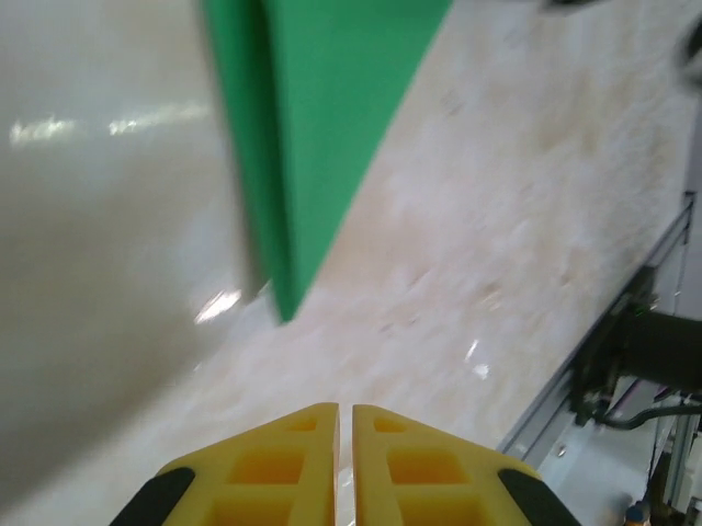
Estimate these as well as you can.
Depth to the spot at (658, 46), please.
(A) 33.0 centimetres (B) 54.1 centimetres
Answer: A
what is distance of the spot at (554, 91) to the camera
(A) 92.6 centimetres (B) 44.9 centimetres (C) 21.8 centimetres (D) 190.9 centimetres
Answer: C
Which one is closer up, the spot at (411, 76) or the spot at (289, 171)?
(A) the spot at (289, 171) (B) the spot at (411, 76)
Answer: A
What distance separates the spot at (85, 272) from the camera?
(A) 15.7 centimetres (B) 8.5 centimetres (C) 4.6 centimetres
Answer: B
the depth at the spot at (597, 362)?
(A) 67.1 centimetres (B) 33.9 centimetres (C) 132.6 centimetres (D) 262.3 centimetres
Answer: B
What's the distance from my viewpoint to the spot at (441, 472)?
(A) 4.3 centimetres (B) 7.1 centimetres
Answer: B
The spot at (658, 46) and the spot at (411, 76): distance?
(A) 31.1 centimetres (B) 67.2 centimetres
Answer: A
